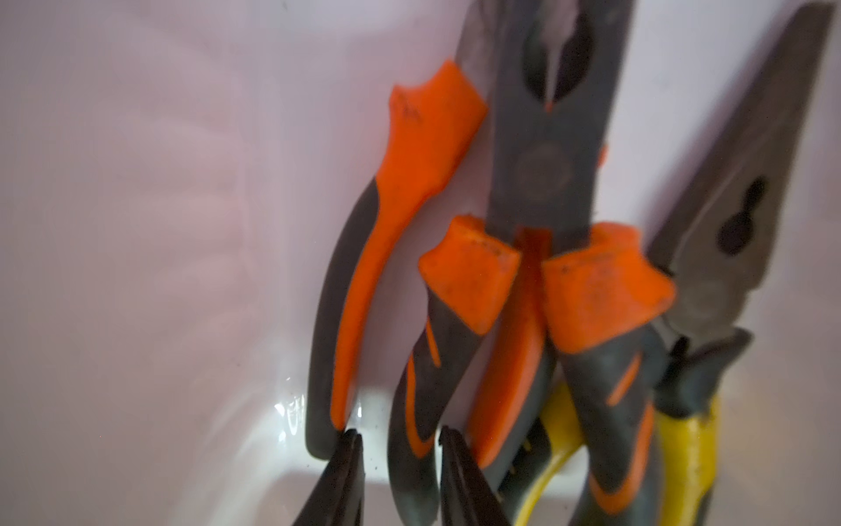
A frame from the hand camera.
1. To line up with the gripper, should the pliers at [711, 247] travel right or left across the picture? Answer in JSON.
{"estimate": "left"}
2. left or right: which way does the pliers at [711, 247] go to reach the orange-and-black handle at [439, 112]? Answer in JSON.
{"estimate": "left"}
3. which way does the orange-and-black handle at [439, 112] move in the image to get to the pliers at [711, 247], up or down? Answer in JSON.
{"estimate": "down"}
